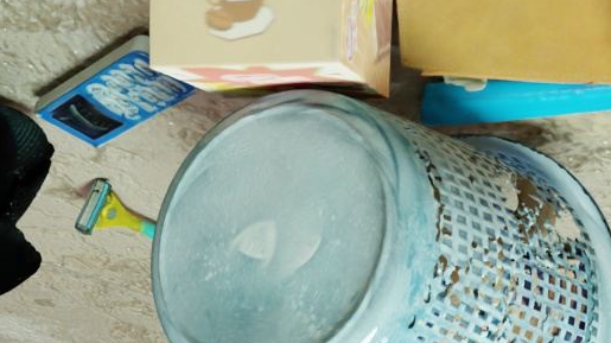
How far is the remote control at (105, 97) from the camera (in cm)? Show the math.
Opposite edges: (34, 110), (148, 40)
Physical size across the line of sight ≈ 8.4 cm
Size in the image = √((148 - 34)² + (110 - 40)²) = 134 px
Focal length ≈ 1090 px
Depth = focal length · physical size / size in the image = 1090 · 8.4 / 134 = 68.3 cm
